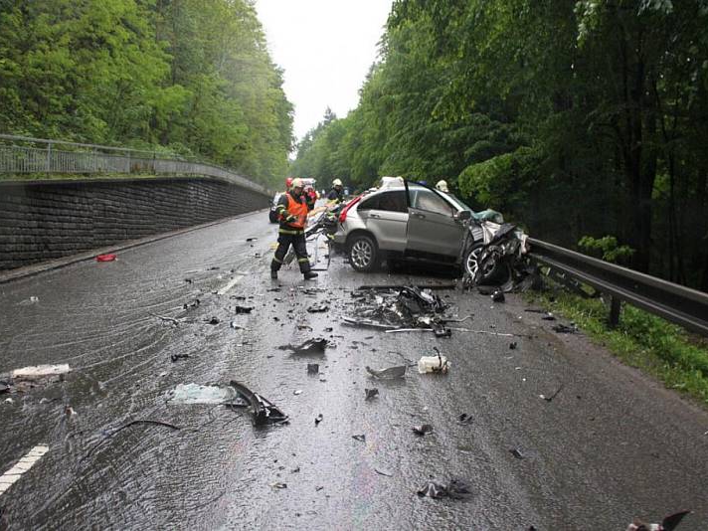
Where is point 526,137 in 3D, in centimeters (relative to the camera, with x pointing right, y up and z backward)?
(538, 398, -1900)

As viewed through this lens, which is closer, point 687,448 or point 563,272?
point 687,448

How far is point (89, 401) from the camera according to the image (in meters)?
4.89

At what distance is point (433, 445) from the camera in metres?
4.12

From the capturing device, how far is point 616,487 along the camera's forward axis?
3.58 m

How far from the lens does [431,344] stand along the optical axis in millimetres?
7077

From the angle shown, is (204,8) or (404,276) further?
(204,8)

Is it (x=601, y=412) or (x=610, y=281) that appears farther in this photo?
(x=610, y=281)

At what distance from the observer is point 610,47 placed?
13221 mm

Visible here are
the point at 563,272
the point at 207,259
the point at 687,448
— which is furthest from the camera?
the point at 207,259

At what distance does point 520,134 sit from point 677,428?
15.8 meters

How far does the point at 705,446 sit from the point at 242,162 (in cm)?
5874

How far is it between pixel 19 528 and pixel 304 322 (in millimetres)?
5155

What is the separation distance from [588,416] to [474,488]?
66.7 inches

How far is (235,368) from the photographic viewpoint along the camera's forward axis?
19.2ft

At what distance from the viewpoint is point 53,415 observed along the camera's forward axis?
15.0ft

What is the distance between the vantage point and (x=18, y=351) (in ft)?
20.9

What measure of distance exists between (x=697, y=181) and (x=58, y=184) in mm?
17716

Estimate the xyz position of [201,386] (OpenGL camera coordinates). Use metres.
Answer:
(-1.34, -1.06, -5.30)

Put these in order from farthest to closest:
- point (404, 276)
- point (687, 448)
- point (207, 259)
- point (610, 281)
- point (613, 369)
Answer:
point (207, 259), point (404, 276), point (610, 281), point (613, 369), point (687, 448)

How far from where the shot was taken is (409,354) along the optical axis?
6.57 m

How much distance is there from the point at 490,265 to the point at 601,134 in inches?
255

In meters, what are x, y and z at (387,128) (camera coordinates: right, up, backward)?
(1.69, 6.93, -30.80)
